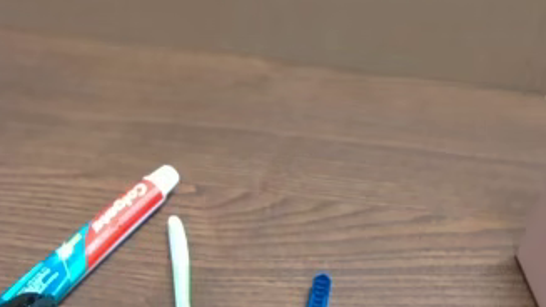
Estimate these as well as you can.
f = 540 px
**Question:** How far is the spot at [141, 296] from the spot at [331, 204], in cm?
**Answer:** 15.2

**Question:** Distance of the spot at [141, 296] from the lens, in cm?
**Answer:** 31.8

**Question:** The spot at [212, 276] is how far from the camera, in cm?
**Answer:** 33.5

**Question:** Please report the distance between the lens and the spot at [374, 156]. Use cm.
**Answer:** 46.3

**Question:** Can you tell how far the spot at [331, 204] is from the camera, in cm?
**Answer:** 40.2

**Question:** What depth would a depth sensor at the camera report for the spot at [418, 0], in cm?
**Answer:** 56.2

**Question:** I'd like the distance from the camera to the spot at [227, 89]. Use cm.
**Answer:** 54.9

